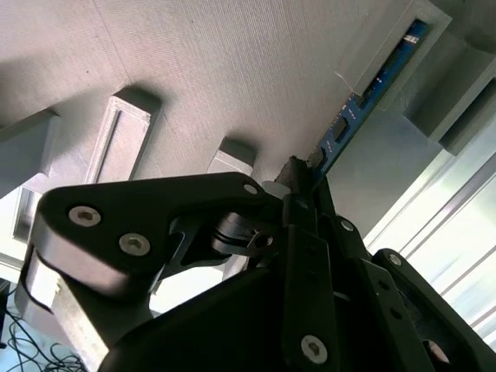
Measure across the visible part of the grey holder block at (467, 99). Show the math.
True size ≈ 2.4 cm
Opposite edges: (443, 79), (490, 119)
Apparent size = √((490 − 443)² + (119 − 79)²) = 62 px
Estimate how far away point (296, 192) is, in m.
0.13
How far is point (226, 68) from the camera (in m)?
0.14
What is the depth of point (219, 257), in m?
0.12
